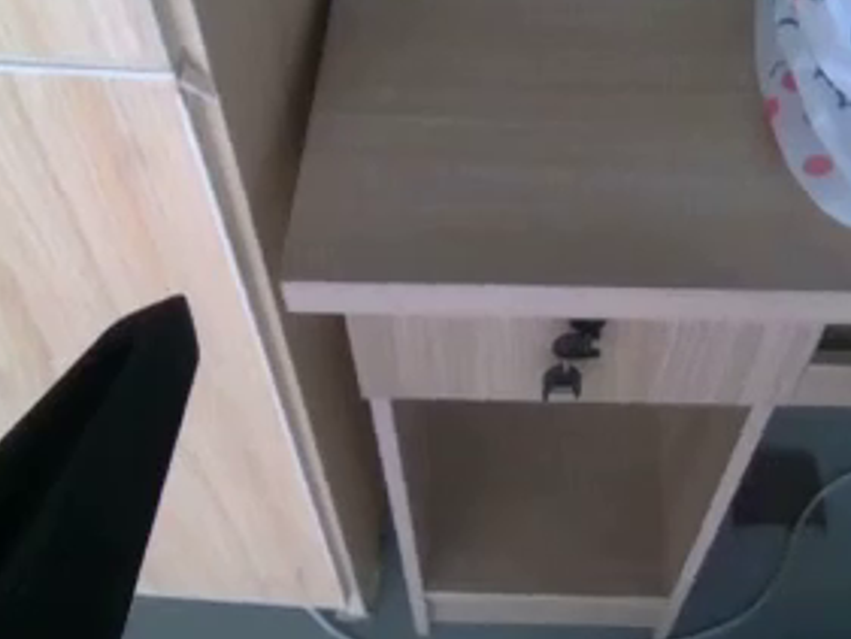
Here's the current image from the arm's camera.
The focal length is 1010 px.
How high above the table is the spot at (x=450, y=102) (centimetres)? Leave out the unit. 0.0
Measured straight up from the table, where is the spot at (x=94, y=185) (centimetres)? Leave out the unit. 2.7
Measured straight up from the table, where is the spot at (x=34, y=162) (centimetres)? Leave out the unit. 4.1
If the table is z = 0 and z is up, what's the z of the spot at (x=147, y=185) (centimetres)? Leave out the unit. 3.0
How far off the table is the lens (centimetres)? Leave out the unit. 43.7
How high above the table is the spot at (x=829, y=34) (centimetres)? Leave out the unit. 10.2
